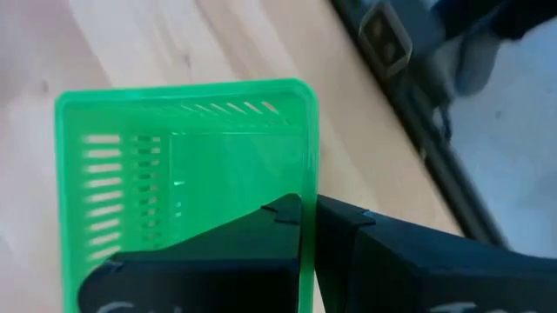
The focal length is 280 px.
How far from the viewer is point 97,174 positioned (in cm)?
13.8

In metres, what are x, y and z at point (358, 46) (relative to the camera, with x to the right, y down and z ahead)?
(0.073, -0.106, 0.265)

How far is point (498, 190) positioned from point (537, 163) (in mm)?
205

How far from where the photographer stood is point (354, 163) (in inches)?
10.42

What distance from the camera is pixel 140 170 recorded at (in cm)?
15.9

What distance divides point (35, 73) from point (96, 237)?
218 millimetres

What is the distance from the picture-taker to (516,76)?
102.7 centimetres

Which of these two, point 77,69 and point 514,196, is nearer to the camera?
point 77,69

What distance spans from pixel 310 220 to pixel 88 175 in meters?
0.112

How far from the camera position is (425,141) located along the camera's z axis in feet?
0.847

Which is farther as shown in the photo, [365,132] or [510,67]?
[510,67]

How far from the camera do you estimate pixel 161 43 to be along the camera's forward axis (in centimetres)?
26.5

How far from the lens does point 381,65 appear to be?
233 millimetres

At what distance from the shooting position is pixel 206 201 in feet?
0.595

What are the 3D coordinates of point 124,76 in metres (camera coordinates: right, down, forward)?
(-0.147, -0.077, 0.261)

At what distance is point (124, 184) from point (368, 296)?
0.141 metres

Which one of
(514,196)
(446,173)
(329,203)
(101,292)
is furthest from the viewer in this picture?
(514,196)

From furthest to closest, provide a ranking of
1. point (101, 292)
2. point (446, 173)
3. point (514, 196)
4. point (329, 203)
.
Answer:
point (514, 196) > point (446, 173) > point (329, 203) > point (101, 292)

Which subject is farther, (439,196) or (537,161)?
(537,161)

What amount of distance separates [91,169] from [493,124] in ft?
4.102

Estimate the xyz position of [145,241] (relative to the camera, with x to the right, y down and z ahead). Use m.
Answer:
(-0.079, 0.048, 0.164)

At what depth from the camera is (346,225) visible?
64 mm

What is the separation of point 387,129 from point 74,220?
9.68 inches
